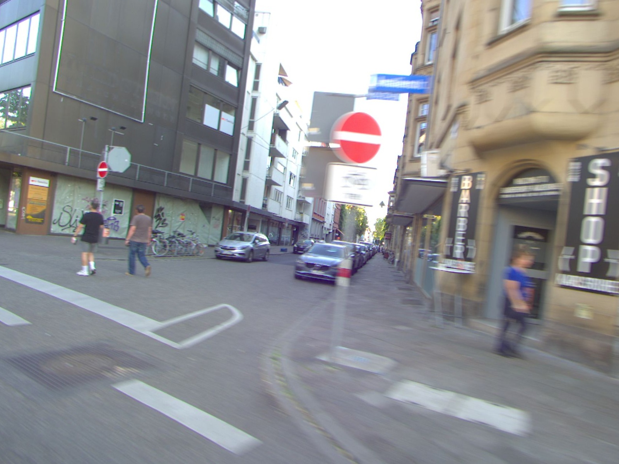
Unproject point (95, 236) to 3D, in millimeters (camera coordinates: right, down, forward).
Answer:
(-5004, 98, 9208)

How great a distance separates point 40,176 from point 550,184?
19085 mm

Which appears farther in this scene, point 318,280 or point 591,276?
point 318,280

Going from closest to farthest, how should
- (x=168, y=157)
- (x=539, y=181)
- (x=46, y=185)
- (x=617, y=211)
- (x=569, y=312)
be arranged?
(x=617, y=211), (x=569, y=312), (x=539, y=181), (x=46, y=185), (x=168, y=157)

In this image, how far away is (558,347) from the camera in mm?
5715

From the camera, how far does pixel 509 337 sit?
219 inches

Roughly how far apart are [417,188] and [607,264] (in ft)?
15.8

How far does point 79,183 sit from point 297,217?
3454 cm

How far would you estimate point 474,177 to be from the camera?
7.79 metres

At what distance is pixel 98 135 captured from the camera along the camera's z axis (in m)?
18.8

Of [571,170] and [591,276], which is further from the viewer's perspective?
[571,170]

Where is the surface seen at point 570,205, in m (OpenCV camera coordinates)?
(4.13, -0.41, 5.87)

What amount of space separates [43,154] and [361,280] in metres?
14.6

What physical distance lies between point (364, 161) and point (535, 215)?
5237mm

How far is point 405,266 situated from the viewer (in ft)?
70.3

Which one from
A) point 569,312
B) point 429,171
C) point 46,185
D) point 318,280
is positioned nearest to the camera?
point 569,312

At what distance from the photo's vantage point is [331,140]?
4.48 meters

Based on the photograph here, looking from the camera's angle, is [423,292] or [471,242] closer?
[471,242]

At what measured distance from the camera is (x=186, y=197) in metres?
22.3

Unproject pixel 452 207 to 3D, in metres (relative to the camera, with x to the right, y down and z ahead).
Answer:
(3.14, -0.51, 8.25)

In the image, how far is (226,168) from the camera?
2597 centimetres

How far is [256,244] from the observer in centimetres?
1949

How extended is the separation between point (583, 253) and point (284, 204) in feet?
129
